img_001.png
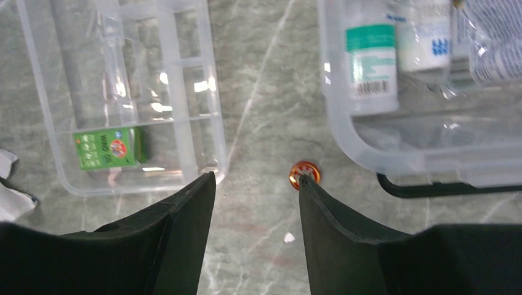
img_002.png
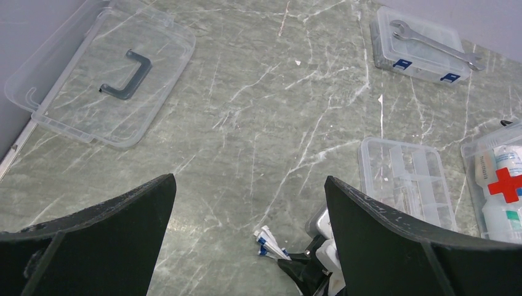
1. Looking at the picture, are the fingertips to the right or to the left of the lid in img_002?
Right.
